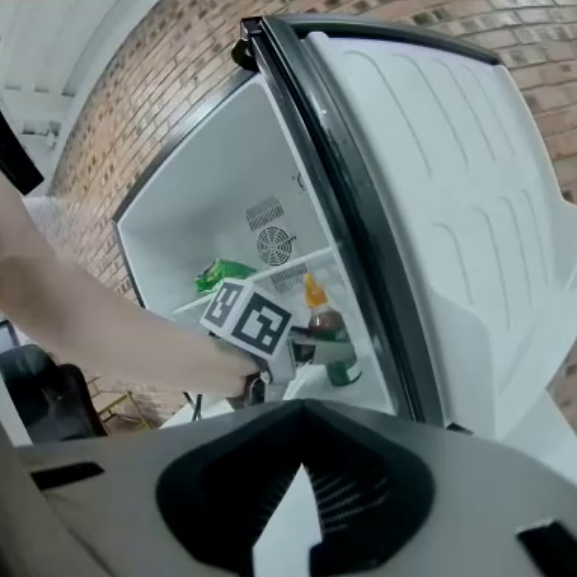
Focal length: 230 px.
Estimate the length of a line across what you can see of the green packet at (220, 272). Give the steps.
Actual span ≈ 9.8 cm
Opposite edges: (197, 282), (242, 264)
Apparent span = √((242 - 197)² + (282 - 264)²) = 48 px
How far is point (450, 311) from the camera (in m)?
0.154
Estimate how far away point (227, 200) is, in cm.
45.3
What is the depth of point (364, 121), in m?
0.139
